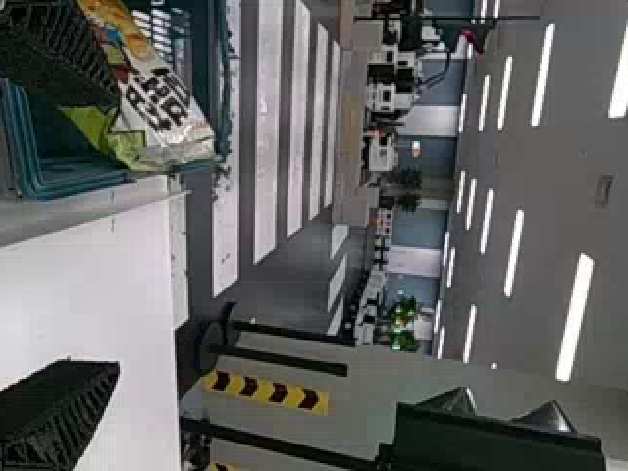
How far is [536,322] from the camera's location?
16.440 feet

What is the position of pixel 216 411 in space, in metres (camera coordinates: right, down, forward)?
(-0.634, 1.141, 2.716)

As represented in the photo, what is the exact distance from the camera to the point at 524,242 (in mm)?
5822

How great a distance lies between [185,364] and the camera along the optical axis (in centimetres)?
241.0

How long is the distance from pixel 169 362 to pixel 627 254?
11.720ft

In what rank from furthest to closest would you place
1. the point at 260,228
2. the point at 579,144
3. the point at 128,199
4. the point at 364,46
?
1. the point at 364,46
2. the point at 579,144
3. the point at 260,228
4. the point at 128,199

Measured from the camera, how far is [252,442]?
1.74 metres

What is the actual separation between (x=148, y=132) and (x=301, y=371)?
2.60 m

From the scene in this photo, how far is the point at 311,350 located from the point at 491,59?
8851mm

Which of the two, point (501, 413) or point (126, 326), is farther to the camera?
point (501, 413)

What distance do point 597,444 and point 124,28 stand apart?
1938mm

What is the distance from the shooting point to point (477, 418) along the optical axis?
5.526ft

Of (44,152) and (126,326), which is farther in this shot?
(126,326)

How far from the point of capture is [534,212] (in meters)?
5.58

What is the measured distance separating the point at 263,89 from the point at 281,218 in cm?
127.0

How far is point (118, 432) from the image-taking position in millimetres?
604

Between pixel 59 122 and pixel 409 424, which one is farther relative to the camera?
pixel 409 424

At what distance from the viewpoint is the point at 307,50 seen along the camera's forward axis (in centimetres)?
430.9

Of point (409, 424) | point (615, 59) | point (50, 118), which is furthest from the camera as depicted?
point (615, 59)

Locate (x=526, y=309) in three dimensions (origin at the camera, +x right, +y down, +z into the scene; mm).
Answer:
(2605, 909, 5442)

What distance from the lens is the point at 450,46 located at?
5.98m

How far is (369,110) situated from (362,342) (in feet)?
17.02

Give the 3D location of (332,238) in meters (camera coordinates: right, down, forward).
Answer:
(0.288, 0.049, 7.103)
